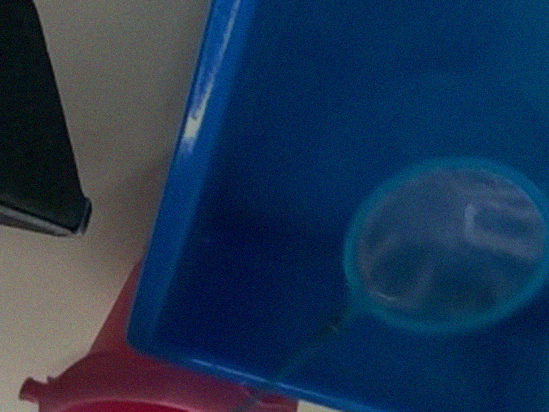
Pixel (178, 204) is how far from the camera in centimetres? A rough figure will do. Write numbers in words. Eighteen centimetres.
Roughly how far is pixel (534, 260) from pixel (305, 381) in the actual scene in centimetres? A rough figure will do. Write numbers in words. Nine centimetres.
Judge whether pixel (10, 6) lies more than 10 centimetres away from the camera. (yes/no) No.
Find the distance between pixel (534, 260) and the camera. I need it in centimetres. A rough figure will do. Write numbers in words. Twenty-six centimetres.
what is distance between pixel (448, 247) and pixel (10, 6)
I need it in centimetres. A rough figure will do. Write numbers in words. Twenty-one centimetres.
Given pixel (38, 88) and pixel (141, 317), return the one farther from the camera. Pixel (141, 317).
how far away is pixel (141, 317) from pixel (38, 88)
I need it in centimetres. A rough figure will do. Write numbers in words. Sixteen centimetres.
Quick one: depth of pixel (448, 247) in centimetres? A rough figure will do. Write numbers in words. Twenty-seven centimetres.
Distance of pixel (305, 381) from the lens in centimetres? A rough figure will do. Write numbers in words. Twenty-seven centimetres.
